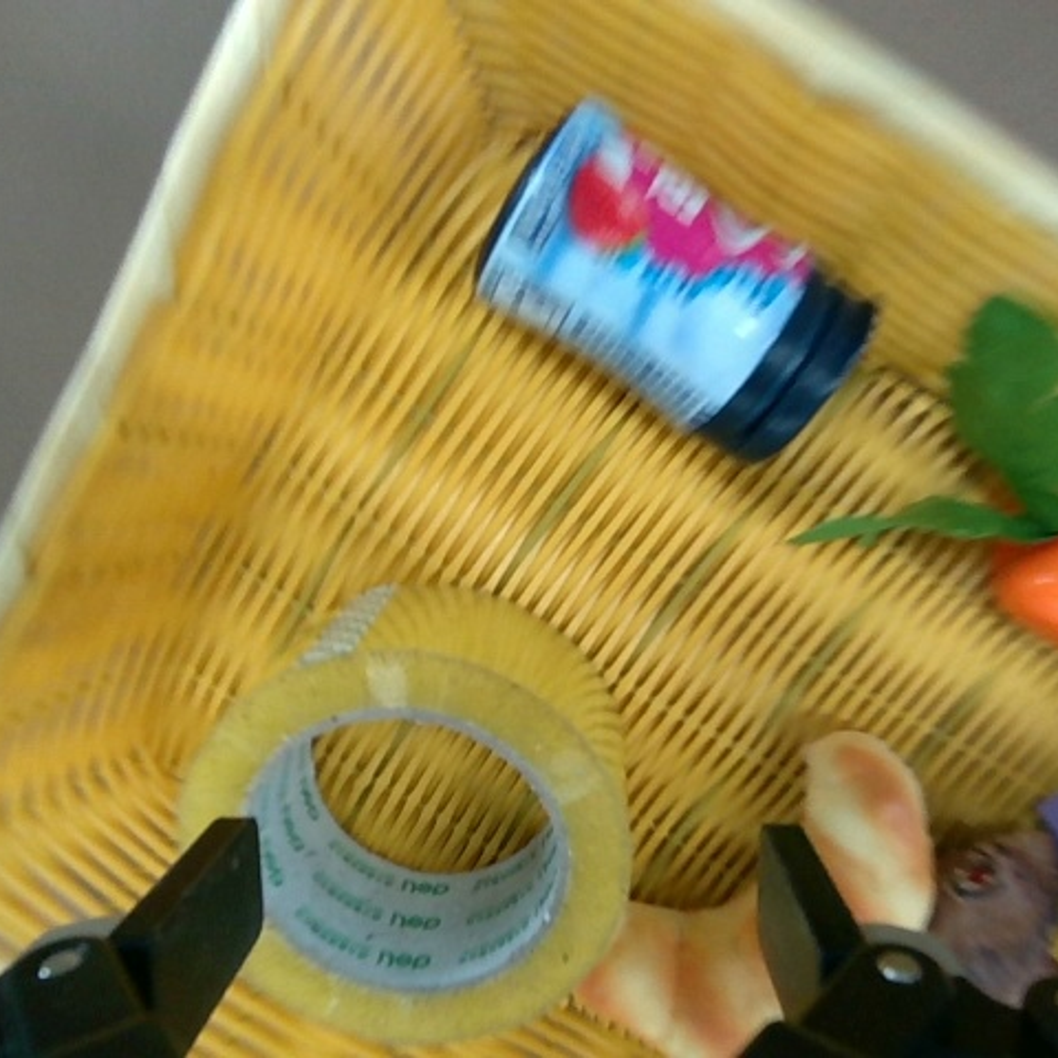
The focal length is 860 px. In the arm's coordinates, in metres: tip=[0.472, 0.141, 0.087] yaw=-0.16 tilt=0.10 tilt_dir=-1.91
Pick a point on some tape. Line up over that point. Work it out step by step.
Tape: at (483, 704)
Going straight down, the gripper lands at: (529, 752)
Gap right in the picture ≈ -0.010 m
Gap up in the picture ≈ 0.013 m
Picture right, in the arm's axes = (cos(yaw), sin(yaw)) = (cos(-0.16), sin(-0.16)) = (0.987, -0.159)
Picture up, in the arm's axes = (-sin(yaw), cos(yaw)) = (0.159, 0.987)
Move = gap right × picture right + gap up × picture up = -0.010 × (0.987, -0.159) + 0.013 × (0.159, 0.987) = (-0.008, 0.014) m
New position = tip + move = (0.472, 0.141) + (-0.008, 0.014) = (0.464, 0.155) m
Distance to move = √((-0.008)² + 0.014²) = 0.016 m
Lined up before moving (within 0.02 m)? 0.016 < 0.02, so yes
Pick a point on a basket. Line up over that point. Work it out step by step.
Basket: at (296, 424)
Going straight down, the gripper lands at: (529, 752)
Gap right in the picture ≈ -0.065 m
Gap up in the picture ≈ 0.074 m
Picture right, in the arm's axes = (cos(yaw), sin(yaw)) = (cos(-0.16), sin(-0.16)) = (0.987, -0.159)
Picture up, in the arm's axes = (-sin(yaw), cos(yaw)) = (0.159, 0.987)
Move = gap right × picture right + gap up × picture up = -0.065 × (0.987, -0.159) + 0.074 × (0.159, 0.987) = (-0.052, 0.083) m
New position = tip + move = (0.472, 0.141) + (-0.052, 0.083) = (0.420, 0.224) m
Distance to move = √((-0.052)² + 0.083²) = 0.098 m
Lined up before moving (within 0.02 m)? 0.098 ≥ 0.02, so no
